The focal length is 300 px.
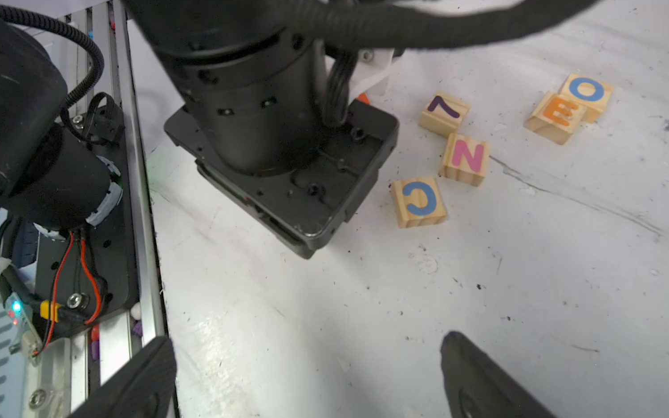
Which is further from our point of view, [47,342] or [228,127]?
[47,342]

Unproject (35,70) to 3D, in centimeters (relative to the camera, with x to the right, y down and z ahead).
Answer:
(-16.4, -7.1, 14.2)

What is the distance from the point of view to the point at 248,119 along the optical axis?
0.094 m

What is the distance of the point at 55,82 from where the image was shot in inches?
5.97

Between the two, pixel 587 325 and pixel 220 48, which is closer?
pixel 220 48

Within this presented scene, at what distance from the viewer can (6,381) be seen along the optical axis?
0.186m

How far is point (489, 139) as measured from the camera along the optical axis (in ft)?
0.827

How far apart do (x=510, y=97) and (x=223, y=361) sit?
295mm

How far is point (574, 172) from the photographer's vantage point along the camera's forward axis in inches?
9.39

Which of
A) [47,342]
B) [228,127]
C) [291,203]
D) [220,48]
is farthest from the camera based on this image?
[47,342]

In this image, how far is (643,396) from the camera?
0.604 feet

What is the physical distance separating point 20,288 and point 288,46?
10.33 inches

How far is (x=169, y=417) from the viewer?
178 mm

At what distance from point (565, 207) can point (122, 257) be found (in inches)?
12.50

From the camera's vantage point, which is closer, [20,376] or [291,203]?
[291,203]

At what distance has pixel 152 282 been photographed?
0.214 m

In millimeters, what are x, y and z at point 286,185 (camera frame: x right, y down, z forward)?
(-20, -10, 121)

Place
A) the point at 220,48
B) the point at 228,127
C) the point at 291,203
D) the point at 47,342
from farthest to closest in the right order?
1. the point at 47,342
2. the point at 291,203
3. the point at 228,127
4. the point at 220,48

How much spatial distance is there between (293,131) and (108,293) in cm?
19.0

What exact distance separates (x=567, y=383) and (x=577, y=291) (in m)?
0.050

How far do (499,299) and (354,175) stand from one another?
0.456 ft

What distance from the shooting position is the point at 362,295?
0.672 ft

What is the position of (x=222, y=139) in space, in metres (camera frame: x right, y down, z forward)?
(-0.041, -0.024, 0.104)
